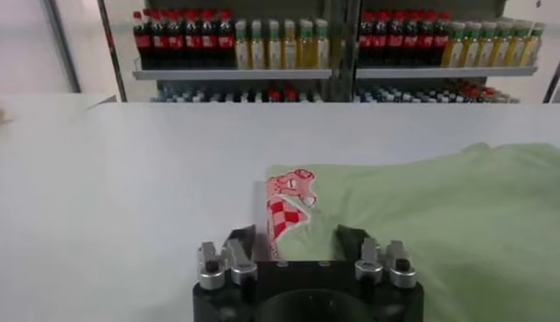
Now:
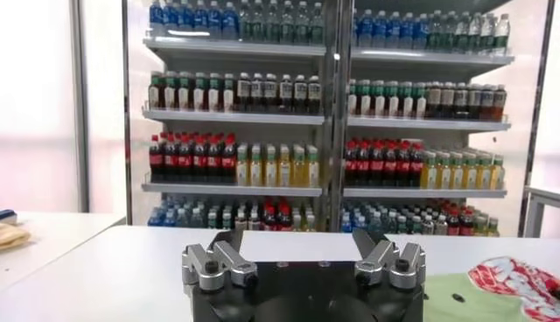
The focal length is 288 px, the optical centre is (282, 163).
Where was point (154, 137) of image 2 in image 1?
[136, 14]
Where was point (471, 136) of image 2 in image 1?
[508, 1]
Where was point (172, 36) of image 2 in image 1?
out of view
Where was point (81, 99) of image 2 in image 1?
out of view
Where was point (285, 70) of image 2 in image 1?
out of view
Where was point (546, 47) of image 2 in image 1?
out of view
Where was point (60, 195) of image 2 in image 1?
[50, 91]
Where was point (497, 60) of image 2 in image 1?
out of view
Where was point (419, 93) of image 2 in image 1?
out of view
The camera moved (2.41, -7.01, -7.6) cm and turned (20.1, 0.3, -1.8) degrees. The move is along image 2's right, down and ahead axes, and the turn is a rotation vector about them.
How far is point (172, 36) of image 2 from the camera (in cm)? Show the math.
Same point in image 1: out of view, so can't triangulate
Depth ~ 135.0 cm
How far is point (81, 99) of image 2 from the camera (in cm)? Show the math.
Same point in image 1: out of view, so can't triangulate
Depth ~ 178.6 cm
